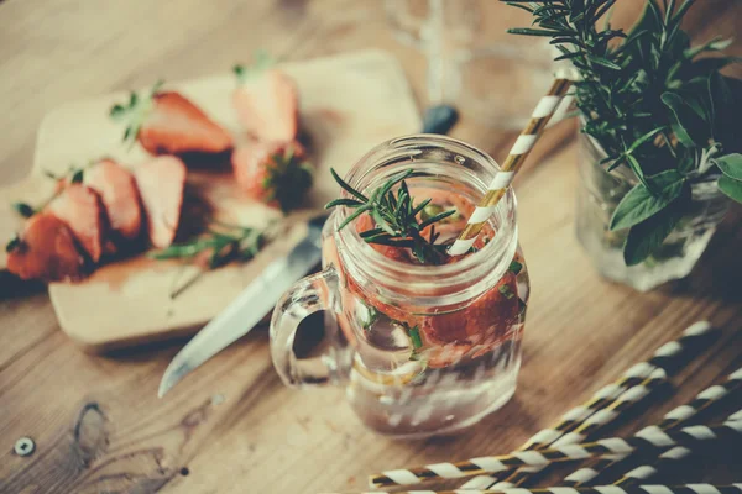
Give me the width of the glass mason jar seen at (414, 308), please. Reply in plain English. Answer: 10 centimeters or so.
Jaw opening for the glass vase? Reply in plain English. Answer: 7 centimeters, roughly.
which of the glass vase and the glass mason jar seen at (414, 308) does the camera see from farther away
Reply in plain English. Answer: I'd go with the glass vase.
How far from the camera would you say the striped paper straw seen at (555, 453) is? Reply in plain English. Answer: 48 centimeters.
